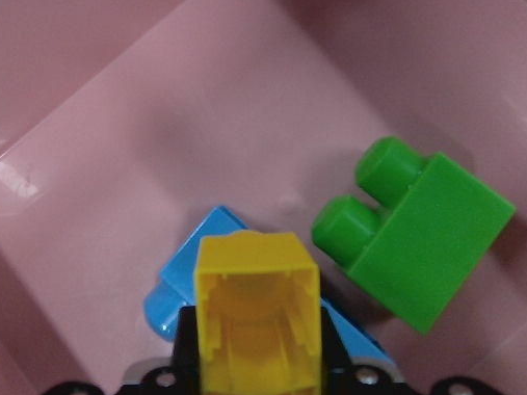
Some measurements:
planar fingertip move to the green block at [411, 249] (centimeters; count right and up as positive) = 6.6, 1.5
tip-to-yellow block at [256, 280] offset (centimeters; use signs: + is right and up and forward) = -0.2, 2.4, -1.7
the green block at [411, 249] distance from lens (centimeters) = 20.0
